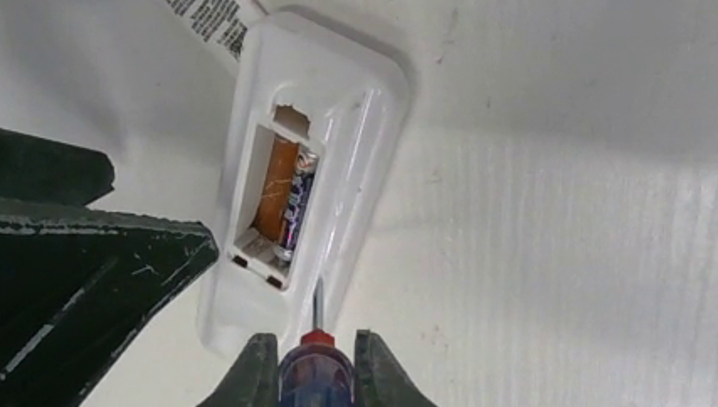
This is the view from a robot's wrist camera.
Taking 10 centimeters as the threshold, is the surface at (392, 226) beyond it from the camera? yes
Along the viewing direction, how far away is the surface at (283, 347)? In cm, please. 24.8 centimeters
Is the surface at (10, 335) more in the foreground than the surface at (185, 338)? yes
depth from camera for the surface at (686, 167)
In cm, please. 18.0 centimeters
